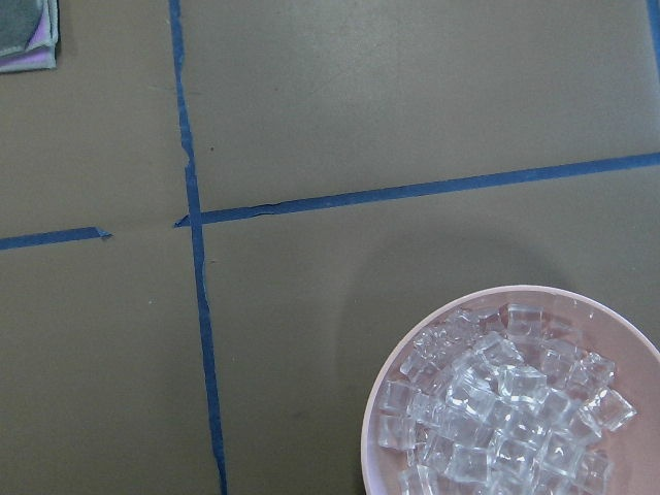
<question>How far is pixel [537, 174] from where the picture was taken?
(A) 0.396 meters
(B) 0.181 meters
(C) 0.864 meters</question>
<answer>A</answer>
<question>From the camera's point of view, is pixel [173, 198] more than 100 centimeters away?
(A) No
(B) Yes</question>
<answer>A</answer>
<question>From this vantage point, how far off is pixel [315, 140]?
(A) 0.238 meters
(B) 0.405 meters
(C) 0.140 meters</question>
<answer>B</answer>
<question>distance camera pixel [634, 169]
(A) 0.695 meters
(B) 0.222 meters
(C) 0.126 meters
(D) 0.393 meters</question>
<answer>D</answer>
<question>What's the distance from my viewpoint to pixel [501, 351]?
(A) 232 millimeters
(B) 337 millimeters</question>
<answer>B</answer>
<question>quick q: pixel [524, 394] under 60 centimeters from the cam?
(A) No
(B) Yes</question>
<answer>B</answer>
